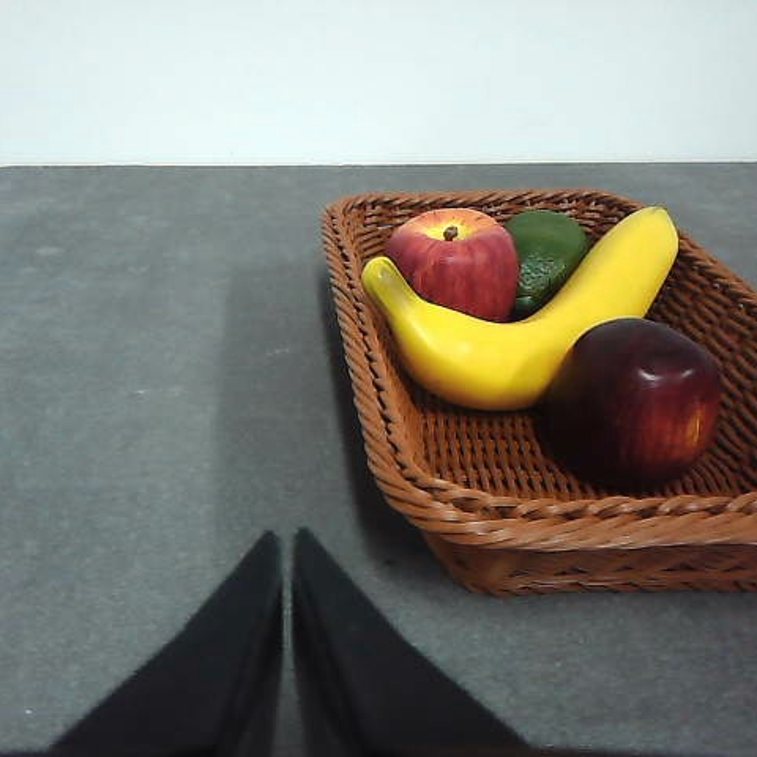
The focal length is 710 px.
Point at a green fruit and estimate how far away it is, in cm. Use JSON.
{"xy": [549, 251], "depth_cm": 38.0}
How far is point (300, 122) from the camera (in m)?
0.67
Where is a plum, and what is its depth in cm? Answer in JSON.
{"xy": [637, 396], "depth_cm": 26.6}
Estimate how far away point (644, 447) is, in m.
0.27
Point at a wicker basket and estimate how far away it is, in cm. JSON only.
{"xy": [489, 502], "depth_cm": 21.0}
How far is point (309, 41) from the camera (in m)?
0.64
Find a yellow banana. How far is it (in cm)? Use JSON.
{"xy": [525, 324], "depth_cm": 32.7}
